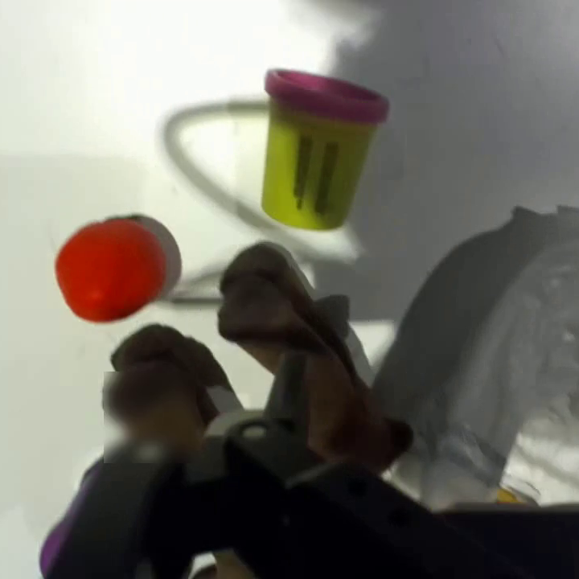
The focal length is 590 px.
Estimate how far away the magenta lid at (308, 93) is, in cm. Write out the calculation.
Physical size ~ 5.1 cm
Endpoints: (265, 84), (387, 110)
Size in pixels = sqrt((387 - 265)**2 + (110 - 84)**2) = 125 px
Depth = focal length * physical size / size in pixels = 590 * 5.1 / 125 = 24.1 cm
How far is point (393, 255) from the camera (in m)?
0.291
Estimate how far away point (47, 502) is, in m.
0.331
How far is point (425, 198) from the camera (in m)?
0.282
